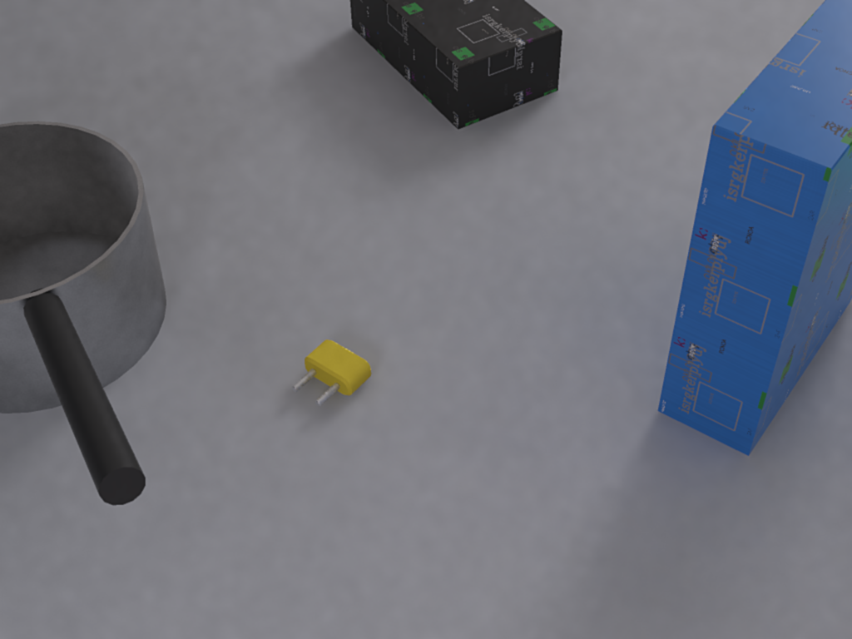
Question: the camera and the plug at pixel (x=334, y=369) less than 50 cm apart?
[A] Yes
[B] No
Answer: B

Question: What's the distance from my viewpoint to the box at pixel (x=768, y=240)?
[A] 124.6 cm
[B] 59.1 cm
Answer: B

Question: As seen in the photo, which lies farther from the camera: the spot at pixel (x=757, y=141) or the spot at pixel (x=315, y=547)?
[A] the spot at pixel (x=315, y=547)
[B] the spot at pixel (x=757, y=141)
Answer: A

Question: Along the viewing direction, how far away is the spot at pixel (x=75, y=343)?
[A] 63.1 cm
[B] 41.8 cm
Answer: A

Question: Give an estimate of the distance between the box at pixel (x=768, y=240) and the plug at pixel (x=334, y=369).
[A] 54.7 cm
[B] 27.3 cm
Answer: B

